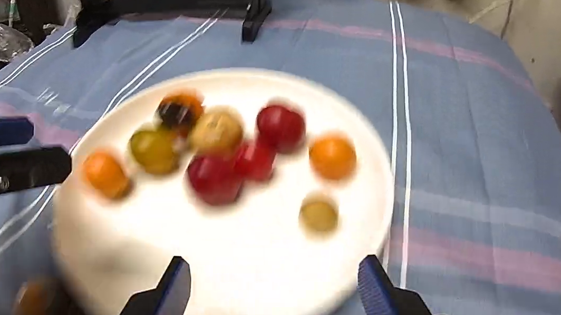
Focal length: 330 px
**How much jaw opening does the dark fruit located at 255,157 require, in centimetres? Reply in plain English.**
The true width of the dark fruit located at 255,157 is 2.9 centimeters.

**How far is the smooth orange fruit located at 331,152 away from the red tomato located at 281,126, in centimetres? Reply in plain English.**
Taking depth into account, the smooth orange fruit located at 331,152 and the red tomato located at 281,126 are 4.5 centimeters apart.

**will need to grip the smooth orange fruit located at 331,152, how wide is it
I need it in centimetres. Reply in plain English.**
The width across the smooth orange fruit located at 331,152 works out to 3.4 centimeters.

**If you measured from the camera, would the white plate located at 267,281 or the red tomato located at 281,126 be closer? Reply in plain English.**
Comparing how far the white plate located at 267,281 and the red tomato located at 281,126 are from the camera, the nearer is the white plate.

